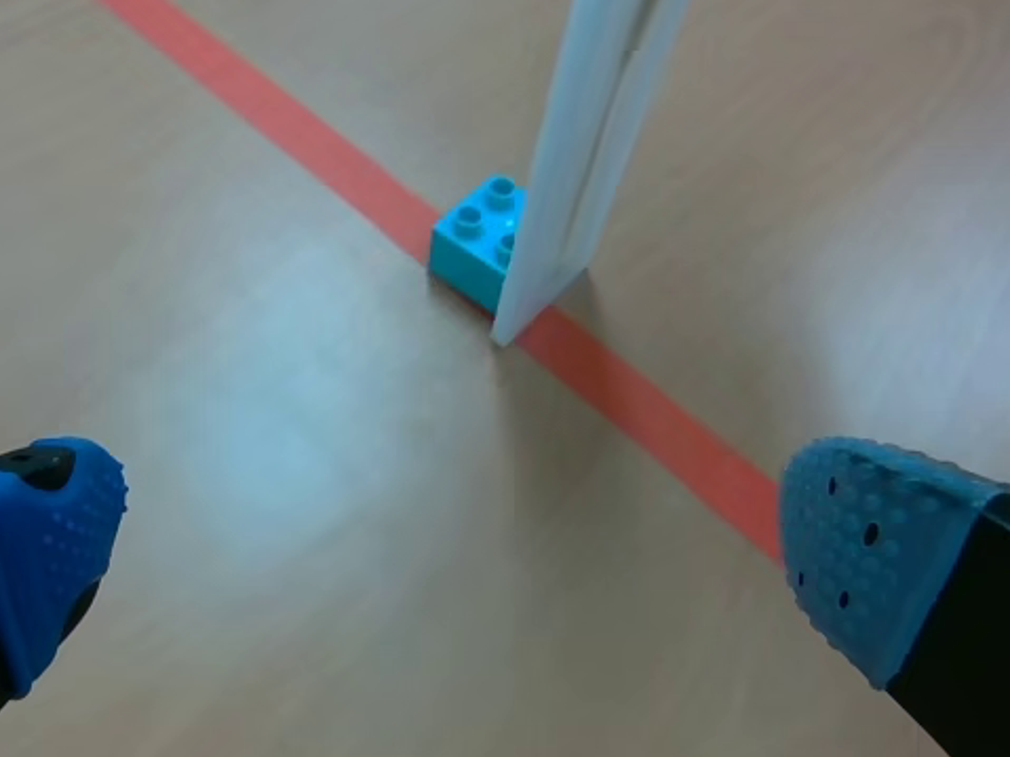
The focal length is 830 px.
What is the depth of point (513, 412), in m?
0.238
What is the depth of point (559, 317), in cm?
25.2
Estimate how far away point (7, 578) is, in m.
0.087
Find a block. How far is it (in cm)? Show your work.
Pixel: (479, 237)
Opposite edges: (459, 291), (488, 179)
Size in pixels = √((488 − 459)² + (291 − 179)²) = 116 px
Real size ≈ 3.4 cm
Distance = focal length × real size ÷ size in pixels = 830 × 3.4 ÷ 116 = 24.3 cm
